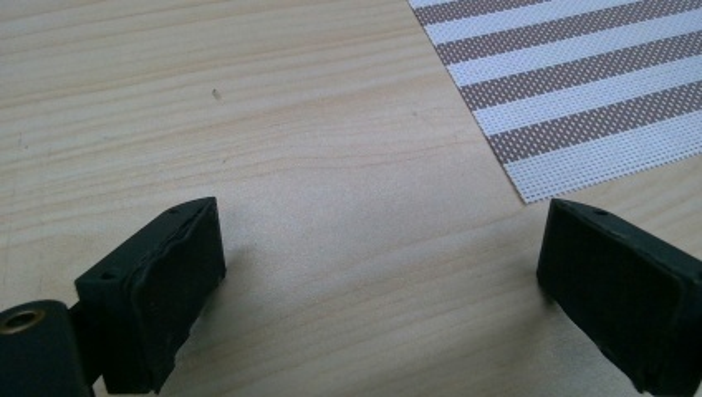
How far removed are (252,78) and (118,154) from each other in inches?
2.04

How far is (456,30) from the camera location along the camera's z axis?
0.469ft

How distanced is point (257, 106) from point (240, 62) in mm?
24

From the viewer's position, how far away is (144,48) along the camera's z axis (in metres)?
0.138

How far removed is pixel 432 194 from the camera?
11.0cm

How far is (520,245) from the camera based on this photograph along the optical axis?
102 mm

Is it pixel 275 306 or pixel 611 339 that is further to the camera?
pixel 275 306

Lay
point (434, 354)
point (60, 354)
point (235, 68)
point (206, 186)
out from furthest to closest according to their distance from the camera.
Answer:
point (235, 68) > point (206, 186) > point (434, 354) > point (60, 354)

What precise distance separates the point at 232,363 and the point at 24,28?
0.519 feet

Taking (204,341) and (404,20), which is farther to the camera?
(404,20)

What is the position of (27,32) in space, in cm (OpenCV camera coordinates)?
(-12.9, -6.6, 14.2)

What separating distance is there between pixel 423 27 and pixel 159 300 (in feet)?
0.440

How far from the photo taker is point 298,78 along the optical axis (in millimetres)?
131

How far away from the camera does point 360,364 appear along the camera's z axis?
8.8 cm

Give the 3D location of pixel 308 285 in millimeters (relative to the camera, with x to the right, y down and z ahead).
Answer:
(-11, 23, 97)

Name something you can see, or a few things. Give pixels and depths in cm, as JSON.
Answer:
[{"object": "striped placemat", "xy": [580, 106], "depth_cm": 12.5}]

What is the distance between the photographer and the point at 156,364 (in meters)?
0.061

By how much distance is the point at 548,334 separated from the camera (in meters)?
0.092
